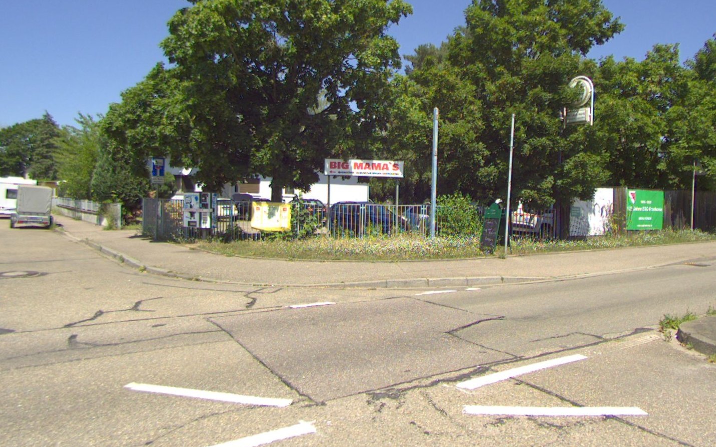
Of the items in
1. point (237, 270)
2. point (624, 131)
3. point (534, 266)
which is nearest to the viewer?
point (237, 270)

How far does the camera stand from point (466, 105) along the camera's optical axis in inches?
641

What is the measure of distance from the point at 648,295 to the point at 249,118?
453 inches

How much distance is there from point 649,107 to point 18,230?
28.7m

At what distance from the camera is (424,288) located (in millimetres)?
8902

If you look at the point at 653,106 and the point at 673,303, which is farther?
the point at 653,106

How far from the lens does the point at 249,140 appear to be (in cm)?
1469

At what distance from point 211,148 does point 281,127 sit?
2156 millimetres

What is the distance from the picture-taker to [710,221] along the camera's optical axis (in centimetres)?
2205

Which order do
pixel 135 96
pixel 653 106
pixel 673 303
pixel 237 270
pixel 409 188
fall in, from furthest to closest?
pixel 409 188
pixel 653 106
pixel 135 96
pixel 237 270
pixel 673 303

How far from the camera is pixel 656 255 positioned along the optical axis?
540 inches

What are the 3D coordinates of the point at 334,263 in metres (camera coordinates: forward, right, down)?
(10.74, -0.50, 0.83)

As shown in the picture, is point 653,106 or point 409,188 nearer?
point 653,106

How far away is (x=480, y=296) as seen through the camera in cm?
814

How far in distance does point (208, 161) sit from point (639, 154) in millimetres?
17748

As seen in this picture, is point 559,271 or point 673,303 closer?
point 673,303

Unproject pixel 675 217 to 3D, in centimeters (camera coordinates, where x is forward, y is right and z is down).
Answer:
(2078, 1344, -23)

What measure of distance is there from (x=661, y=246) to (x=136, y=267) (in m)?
15.0

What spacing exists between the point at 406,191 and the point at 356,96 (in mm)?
31708

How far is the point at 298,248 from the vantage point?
499 inches

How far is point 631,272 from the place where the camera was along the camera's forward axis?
10.8 meters

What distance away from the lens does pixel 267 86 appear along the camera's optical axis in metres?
15.8

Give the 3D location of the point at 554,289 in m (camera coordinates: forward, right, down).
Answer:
(8.56, 3.40, 1.11)
